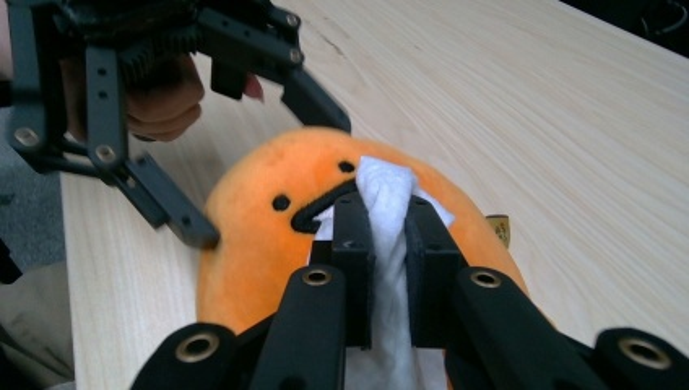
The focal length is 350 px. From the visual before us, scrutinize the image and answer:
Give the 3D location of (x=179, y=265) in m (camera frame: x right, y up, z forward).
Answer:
(-0.097, -0.042, 0.207)

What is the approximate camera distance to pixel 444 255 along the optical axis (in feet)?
0.236

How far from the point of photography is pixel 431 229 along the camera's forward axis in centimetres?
8.2

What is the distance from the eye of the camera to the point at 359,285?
0.073 meters

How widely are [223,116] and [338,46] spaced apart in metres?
0.155

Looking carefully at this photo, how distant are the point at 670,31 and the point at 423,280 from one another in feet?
5.946

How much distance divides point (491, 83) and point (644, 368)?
13.12 inches

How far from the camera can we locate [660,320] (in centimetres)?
19.4

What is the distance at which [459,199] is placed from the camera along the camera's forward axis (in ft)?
0.440

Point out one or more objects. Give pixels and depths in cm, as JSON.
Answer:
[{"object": "crumpled white tissue", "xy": [385, 182], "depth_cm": 10.9}, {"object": "orange plush toy", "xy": [262, 236], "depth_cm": 12.8}]

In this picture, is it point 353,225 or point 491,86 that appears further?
point 491,86

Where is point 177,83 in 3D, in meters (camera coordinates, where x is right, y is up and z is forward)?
(-0.084, 0.056, 0.178)

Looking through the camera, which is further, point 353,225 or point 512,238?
point 512,238

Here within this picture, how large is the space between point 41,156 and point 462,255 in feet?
0.450

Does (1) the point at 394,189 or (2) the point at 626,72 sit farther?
(2) the point at 626,72

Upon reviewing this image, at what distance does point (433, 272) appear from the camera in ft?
0.238

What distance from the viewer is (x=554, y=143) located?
28.6 cm

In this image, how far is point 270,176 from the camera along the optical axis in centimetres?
13.9
